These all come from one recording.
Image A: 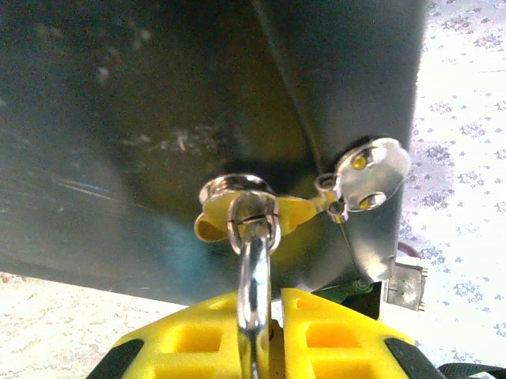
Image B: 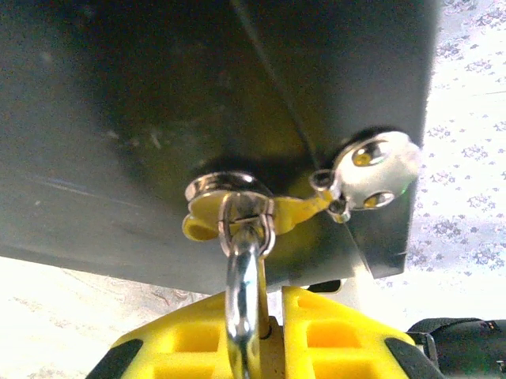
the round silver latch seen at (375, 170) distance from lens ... 68 millimetres
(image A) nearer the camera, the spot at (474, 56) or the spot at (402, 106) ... The spot at (402, 106)
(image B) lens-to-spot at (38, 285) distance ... 117 millimetres
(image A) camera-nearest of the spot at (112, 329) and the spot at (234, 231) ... The spot at (234, 231)
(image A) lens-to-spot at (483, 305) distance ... 577 millimetres
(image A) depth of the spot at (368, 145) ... 64 millimetres
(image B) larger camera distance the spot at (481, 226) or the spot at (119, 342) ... The spot at (481, 226)
